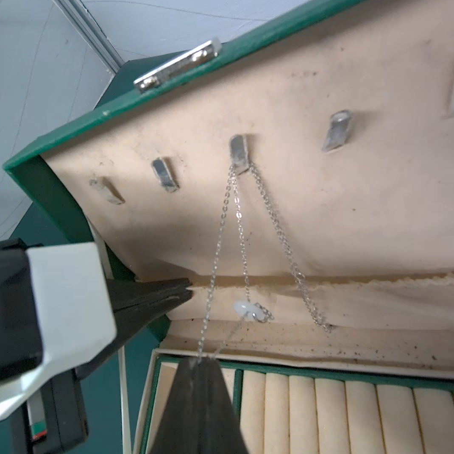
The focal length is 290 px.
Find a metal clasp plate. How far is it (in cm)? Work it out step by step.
Pixel: (201, 54)
Endpoints: (136, 87), (220, 44)
Span in the image = √((220 − 136)² + (87 − 44)²) = 94 px
Physical span ≈ 3.2 cm
Distance from the camera = focal length × physical span ÷ span in the image = 290 × 3.2 ÷ 94 = 9.9 cm
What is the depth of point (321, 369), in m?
0.18
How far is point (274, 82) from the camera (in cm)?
10.8
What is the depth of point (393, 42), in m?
0.09
